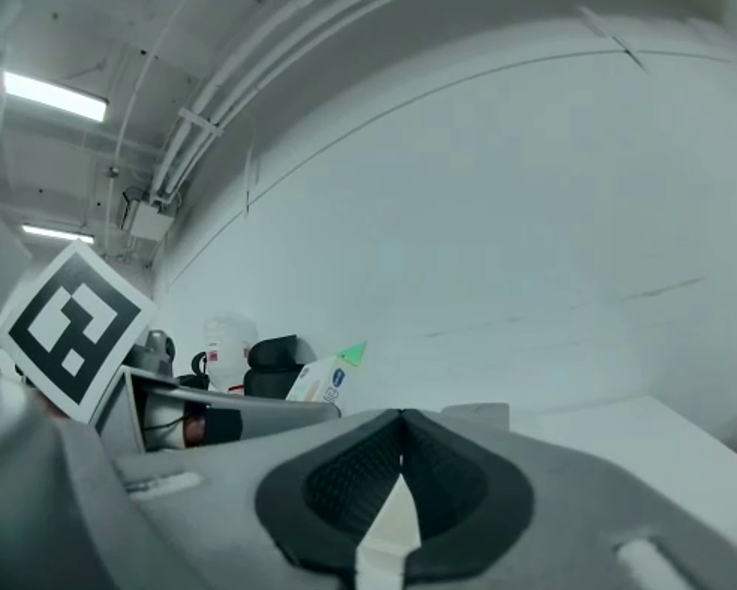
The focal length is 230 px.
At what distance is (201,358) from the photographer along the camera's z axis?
1.31 m

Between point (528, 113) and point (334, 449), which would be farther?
point (528, 113)

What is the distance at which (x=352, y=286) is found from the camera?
3.122 ft

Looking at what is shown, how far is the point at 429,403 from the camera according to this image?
2.383ft

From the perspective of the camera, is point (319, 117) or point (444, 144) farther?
point (319, 117)

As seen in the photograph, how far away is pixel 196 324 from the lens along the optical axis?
81.81 inches

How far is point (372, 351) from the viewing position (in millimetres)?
876

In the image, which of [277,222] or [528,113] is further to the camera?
[277,222]

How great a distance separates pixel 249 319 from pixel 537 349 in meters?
1.53

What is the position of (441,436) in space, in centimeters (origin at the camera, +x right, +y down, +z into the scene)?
(2.7, 5.5, 7.6)

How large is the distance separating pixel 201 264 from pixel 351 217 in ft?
6.41

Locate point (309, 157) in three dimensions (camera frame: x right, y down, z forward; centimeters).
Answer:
(-36.6, -80.1, 122.1)

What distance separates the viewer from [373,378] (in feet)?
2.83

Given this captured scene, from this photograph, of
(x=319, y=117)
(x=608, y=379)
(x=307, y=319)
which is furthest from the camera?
(x=319, y=117)

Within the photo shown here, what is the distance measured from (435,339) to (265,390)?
2.838 feet

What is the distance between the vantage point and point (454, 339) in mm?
698

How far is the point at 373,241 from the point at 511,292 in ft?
1.82

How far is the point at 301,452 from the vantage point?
0.222ft

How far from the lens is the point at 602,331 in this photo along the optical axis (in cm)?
43.8

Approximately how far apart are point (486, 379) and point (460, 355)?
0.11 metres

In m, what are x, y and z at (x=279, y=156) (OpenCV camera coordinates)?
(-0.646, -0.959, 1.427)

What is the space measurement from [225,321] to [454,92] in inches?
66.24

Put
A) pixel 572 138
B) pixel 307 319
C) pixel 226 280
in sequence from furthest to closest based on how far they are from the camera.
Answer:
pixel 226 280
pixel 307 319
pixel 572 138
